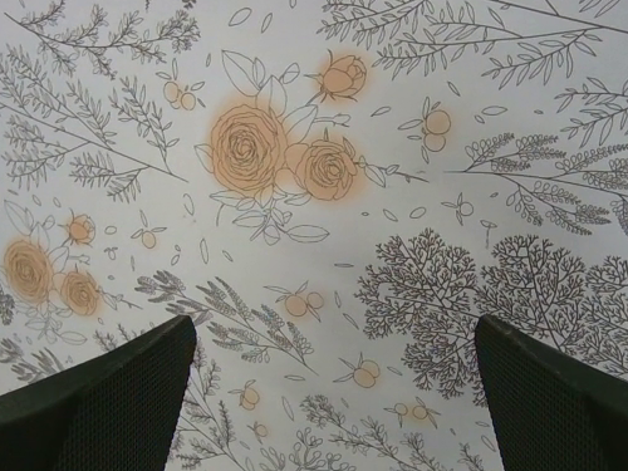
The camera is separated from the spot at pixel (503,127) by 0.190 m.
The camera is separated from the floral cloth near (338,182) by 0.220 m.
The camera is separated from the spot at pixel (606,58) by 0.173 m.
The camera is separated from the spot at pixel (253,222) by 0.240 m.
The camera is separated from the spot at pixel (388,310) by 0.222 m.
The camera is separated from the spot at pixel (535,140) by 0.186 m.
